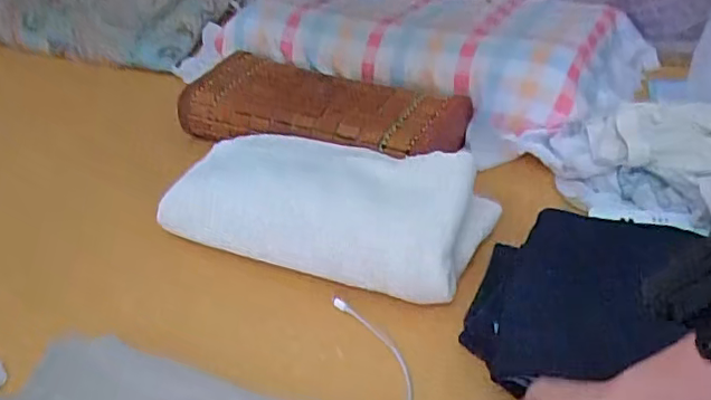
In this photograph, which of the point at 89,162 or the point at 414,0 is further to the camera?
the point at 414,0

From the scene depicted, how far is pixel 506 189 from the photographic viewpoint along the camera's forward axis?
80.8 cm

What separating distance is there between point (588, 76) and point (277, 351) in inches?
21.51

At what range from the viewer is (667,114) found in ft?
2.56

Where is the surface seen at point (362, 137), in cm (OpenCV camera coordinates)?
(0.9, -7.8, 80.7)

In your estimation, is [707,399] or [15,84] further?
[15,84]

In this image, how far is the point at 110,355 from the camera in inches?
24.37

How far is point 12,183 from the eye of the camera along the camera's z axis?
0.84m

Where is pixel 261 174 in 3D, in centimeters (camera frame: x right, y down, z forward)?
(-10.6, -2.8, 72.5)

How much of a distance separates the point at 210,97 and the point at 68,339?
0.39 metres

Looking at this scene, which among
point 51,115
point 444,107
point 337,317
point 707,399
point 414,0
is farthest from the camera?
point 414,0

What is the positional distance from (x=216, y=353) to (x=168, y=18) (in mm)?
645

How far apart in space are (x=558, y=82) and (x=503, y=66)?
2.96 inches

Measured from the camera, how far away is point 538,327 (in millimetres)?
584

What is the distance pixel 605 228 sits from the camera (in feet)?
2.20

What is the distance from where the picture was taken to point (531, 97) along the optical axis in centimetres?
83.2

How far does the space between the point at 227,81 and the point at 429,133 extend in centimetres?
30.3

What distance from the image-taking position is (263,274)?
71.3cm

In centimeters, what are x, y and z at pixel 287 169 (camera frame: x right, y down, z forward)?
(-7.7, -3.5, 73.3)

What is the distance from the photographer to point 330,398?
0.62m

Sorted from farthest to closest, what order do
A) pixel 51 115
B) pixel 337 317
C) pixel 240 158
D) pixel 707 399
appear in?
pixel 51 115 > pixel 240 158 > pixel 337 317 > pixel 707 399

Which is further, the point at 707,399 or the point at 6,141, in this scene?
the point at 6,141

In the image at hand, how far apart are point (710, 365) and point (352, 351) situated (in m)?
0.34
